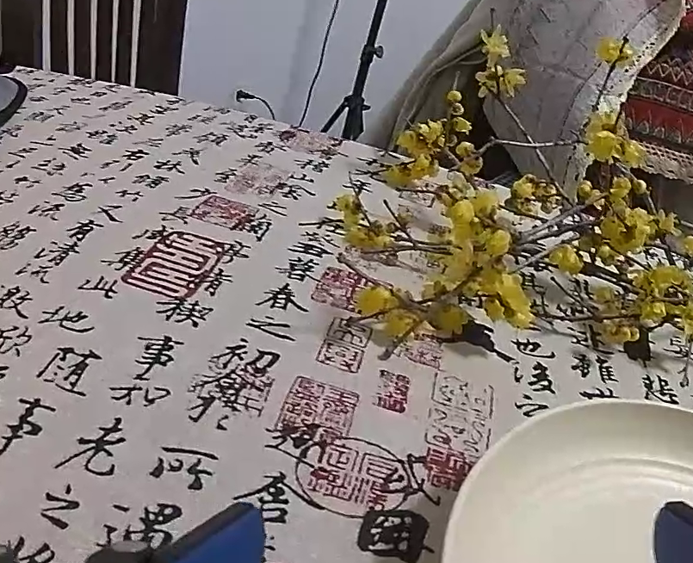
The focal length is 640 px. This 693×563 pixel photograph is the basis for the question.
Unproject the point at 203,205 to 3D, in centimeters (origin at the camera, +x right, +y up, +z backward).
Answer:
(-8.2, 4.4, -36.2)

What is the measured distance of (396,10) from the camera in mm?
1513

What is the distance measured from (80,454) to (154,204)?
0.18 m

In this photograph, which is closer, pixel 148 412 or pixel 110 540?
pixel 110 540

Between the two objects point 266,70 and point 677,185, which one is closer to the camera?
point 677,185

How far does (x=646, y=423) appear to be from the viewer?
9.13 inches

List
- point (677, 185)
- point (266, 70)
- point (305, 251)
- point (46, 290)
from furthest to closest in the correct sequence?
point (266, 70) → point (677, 185) → point (305, 251) → point (46, 290)

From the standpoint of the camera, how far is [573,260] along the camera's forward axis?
30.4cm

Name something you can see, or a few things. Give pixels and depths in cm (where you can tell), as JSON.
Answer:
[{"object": "cream plate", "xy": [606, 518], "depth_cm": 21.5}, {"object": "yellow flower branch", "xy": [511, 269]}]

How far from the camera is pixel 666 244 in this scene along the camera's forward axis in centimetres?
34.2

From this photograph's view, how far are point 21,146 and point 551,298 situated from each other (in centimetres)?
35.3

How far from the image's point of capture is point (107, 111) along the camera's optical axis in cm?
46.0

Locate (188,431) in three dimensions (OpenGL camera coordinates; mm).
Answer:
(-57, -51, -218)

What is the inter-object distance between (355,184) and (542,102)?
47.4cm

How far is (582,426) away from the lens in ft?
0.74

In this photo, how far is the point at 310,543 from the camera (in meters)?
0.19

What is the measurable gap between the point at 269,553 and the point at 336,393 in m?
0.08

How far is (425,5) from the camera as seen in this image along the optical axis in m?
1.52
